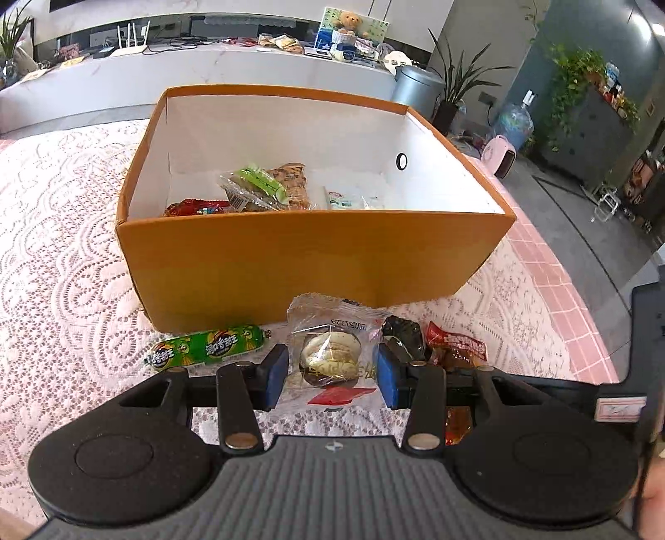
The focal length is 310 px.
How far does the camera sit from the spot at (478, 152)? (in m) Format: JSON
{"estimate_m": 1.764}
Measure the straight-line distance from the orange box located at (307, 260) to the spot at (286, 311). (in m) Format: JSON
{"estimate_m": 0.058}
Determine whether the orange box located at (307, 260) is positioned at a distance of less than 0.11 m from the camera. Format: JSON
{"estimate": false}
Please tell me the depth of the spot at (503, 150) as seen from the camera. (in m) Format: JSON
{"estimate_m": 1.420}
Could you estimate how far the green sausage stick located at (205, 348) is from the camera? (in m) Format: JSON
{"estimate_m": 0.191}
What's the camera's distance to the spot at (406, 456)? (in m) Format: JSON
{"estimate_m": 0.056}
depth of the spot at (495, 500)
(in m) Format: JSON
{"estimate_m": 0.039}
